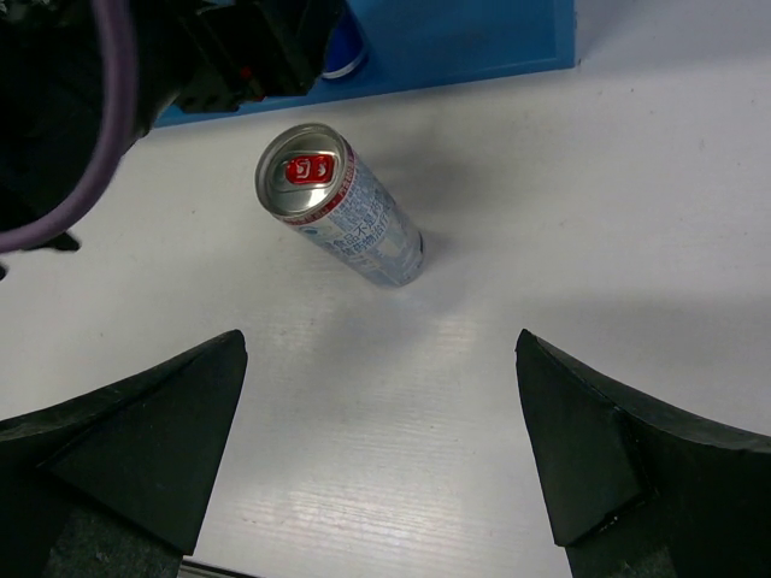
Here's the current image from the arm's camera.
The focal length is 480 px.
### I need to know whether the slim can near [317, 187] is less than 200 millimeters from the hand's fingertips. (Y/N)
Y

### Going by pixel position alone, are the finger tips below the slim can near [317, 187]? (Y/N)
Y

